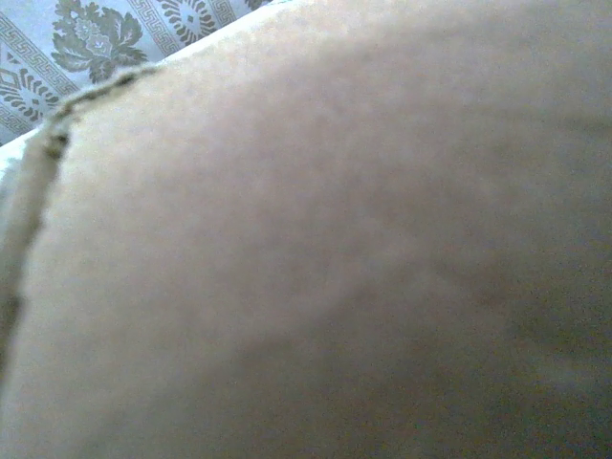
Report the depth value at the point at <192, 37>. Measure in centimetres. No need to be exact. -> 31 centimetres
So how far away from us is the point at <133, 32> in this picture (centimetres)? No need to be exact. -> 29 centimetres
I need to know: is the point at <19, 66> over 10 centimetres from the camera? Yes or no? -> yes
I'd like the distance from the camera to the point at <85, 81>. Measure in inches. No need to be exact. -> 12 inches
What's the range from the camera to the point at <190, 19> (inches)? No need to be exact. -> 12 inches
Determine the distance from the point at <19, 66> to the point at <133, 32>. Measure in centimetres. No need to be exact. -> 9 centimetres
